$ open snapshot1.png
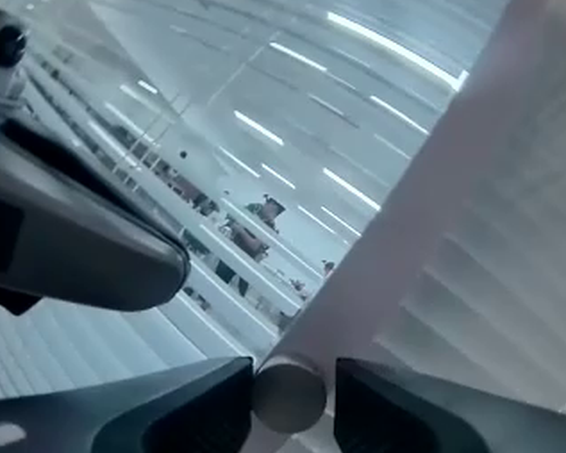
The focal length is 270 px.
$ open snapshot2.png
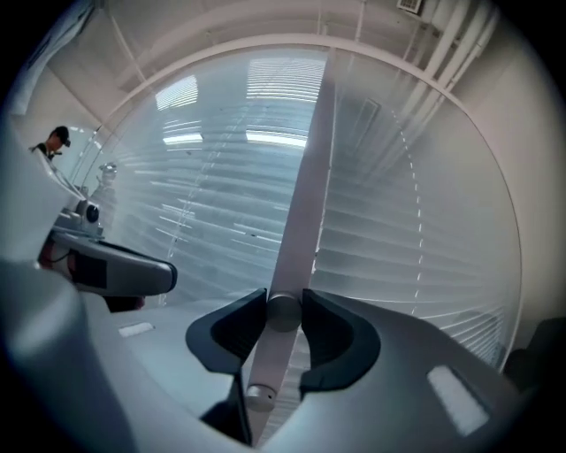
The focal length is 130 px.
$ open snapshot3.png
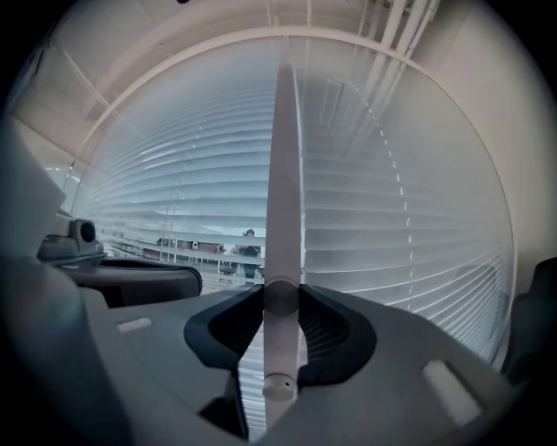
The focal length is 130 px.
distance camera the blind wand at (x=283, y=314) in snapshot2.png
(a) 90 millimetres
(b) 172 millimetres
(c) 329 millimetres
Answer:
a
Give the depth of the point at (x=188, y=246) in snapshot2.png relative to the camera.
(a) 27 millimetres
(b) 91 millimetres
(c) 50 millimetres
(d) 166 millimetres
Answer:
d
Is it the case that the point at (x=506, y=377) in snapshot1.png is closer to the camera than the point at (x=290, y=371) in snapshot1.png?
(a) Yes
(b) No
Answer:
b
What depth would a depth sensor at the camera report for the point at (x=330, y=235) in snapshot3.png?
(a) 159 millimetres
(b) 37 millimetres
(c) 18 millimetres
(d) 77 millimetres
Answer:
a
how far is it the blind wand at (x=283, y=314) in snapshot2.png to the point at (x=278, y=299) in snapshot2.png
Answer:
13 millimetres
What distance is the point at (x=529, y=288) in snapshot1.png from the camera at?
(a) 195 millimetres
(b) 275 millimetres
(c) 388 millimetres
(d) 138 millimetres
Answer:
d
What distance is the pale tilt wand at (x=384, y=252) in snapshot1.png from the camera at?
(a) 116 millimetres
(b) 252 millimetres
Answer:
a
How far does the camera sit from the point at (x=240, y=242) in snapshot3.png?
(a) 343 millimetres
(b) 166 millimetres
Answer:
b
